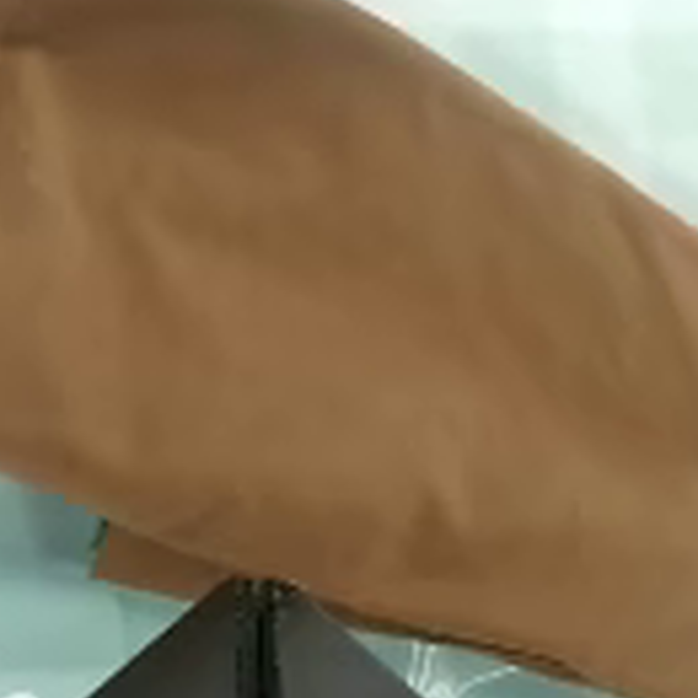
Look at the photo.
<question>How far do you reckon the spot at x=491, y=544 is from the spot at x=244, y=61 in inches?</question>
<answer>Approx. 6 in</answer>
